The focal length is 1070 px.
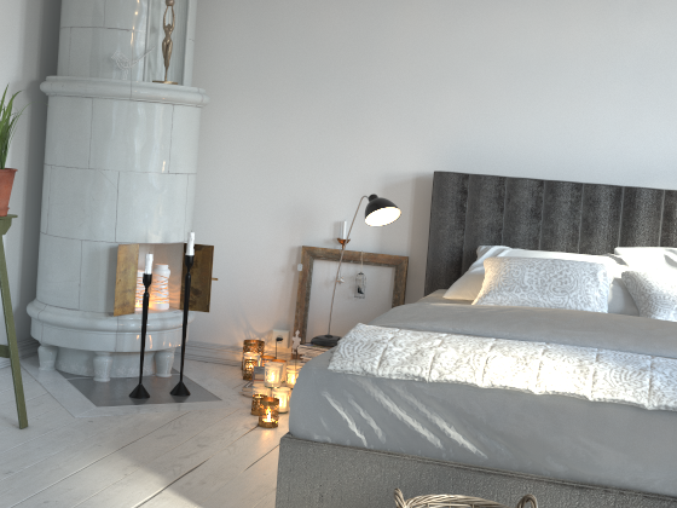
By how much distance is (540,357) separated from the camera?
9.60ft

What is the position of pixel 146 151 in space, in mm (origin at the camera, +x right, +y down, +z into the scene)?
(-847, -452, 4712)

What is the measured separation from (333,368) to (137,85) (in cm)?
217

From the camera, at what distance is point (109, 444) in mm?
3882

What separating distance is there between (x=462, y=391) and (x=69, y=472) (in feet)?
4.68

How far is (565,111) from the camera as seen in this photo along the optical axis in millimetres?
4858

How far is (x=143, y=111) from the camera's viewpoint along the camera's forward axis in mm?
4682

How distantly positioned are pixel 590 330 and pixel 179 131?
216 cm

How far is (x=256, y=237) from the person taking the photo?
5316 mm

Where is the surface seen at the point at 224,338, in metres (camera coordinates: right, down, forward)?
(-0.57, 0.42, 5.41)

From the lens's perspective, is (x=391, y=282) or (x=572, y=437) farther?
(x=391, y=282)

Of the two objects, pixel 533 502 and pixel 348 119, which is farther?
pixel 348 119

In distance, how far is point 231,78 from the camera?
5289 mm

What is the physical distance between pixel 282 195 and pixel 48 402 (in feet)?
5.04

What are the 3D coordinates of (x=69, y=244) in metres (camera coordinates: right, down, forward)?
(-1.19, -0.04, 4.74)

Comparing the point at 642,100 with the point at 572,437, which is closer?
the point at 572,437

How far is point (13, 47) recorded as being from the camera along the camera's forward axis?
190 inches

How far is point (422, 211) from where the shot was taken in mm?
5074

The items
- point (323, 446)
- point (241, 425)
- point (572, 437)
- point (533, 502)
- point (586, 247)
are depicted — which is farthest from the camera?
point (586, 247)

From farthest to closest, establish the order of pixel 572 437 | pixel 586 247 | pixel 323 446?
pixel 586 247 → pixel 323 446 → pixel 572 437

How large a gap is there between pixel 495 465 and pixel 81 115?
265cm

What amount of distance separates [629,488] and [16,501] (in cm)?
177

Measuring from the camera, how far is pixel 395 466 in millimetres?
2914
